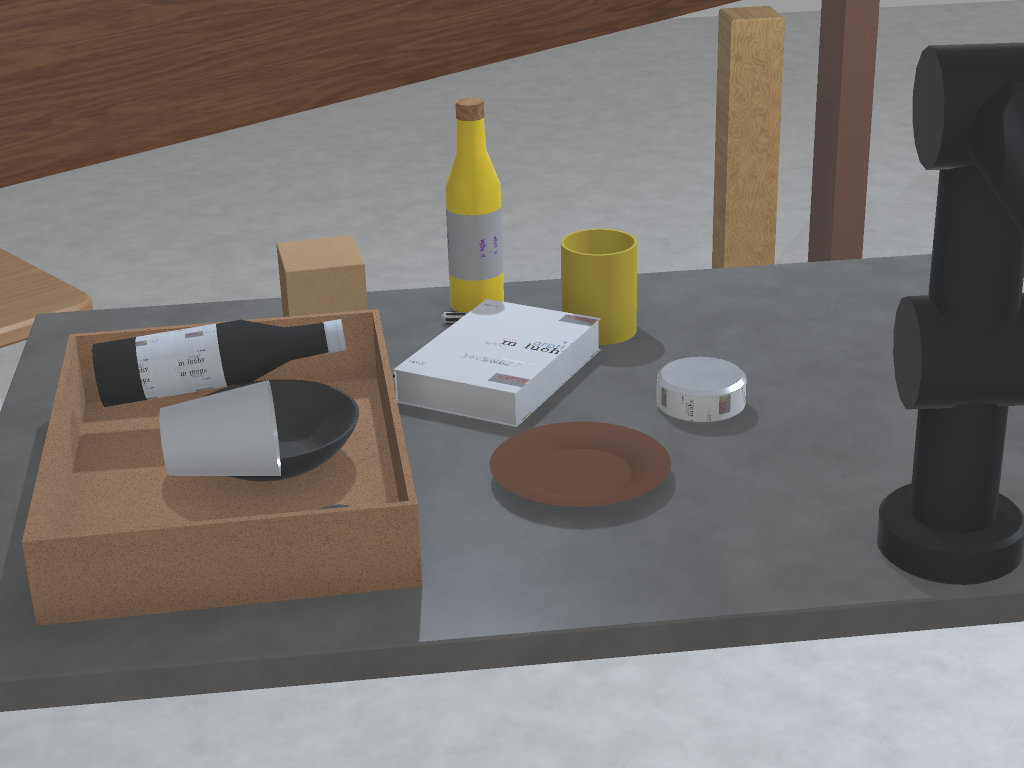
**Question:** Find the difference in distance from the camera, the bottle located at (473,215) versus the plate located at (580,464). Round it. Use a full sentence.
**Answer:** The additional distance from the camera to the bottle located at (473,215), beyond the plate located at (580,464), is 0.3m.

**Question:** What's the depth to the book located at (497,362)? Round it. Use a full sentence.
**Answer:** The camera sees the book located at (497,362) at a depth of 1.6m.

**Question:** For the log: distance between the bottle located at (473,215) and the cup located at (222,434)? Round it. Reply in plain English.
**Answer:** Straight-line distance, the bottle located at (473,215) to the cup located at (222,434): 0.5m.

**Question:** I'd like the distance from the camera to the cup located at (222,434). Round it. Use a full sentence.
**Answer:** Measured from the camera, the cup located at (222,434) is 1.4m away.

